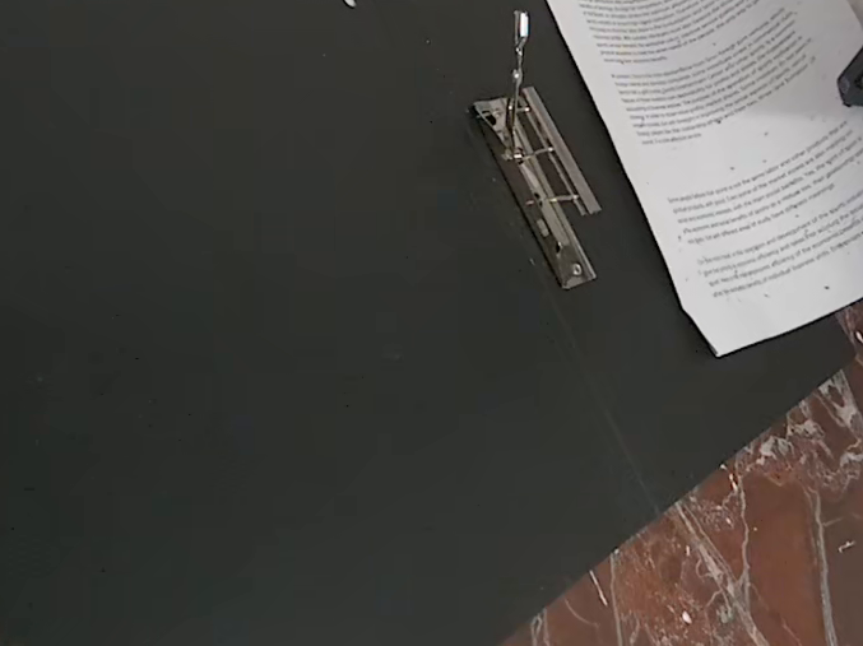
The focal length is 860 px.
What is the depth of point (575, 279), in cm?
42.3
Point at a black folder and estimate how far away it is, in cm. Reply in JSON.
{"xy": [300, 436], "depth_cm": 30.5}
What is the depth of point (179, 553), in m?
0.26
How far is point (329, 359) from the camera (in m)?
0.33
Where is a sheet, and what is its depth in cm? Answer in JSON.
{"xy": [793, 191], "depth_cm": 49.8}
